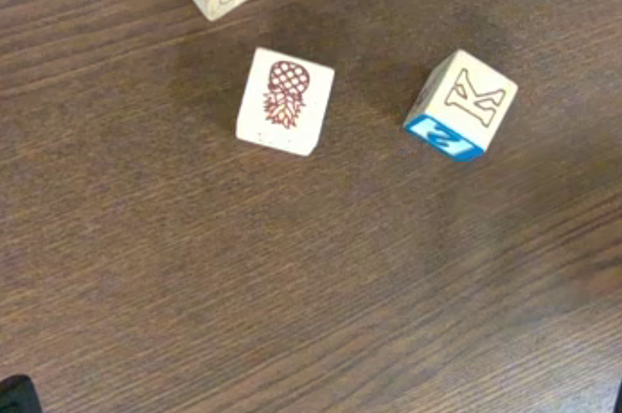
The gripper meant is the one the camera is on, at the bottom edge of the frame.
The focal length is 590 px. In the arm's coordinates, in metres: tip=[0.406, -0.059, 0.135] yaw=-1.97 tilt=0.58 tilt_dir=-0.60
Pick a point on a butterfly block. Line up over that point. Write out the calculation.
Butterfly block: at (457, 115)
Spot straight below the gripper: (282, 320)
Offset right in the image: about 0.065 m
Offset up in the image: about 0.082 m
Image right, in the arm's axes = (cos(yaw), sin(yaw)) = (cos(-1.97), sin(-1.97)) = (-0.389, -0.921)
Image up, in the arm's axes = (-sin(yaw), cos(yaw)) = (0.921, -0.389)
Move = offset right * image right + offset up * image up = 0.065 * (-0.389, -0.921) + 0.082 * (0.921, -0.389) = (0.050, -0.092) m
Goal = tip + move = (0.406, -0.059) + (0.050, -0.092) = (0.456, -0.151) m
Distance to move = sqrt(0.050^2 + (-0.092)^2) = 0.105 m
Lined up to begin with (within 0.02 m)? 0.105 >= 0.02, so no
